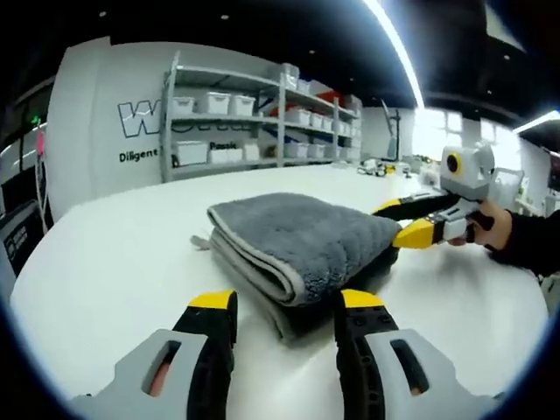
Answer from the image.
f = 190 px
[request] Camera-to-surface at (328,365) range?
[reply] approx. 3.6 in
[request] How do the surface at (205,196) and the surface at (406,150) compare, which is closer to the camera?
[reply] the surface at (205,196)
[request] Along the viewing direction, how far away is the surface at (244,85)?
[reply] approx. 80.1 in
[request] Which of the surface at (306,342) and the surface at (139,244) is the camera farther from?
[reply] the surface at (139,244)
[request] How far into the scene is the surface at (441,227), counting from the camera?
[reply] approx. 6.1 in
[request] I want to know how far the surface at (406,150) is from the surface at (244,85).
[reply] approx. 176.1 in
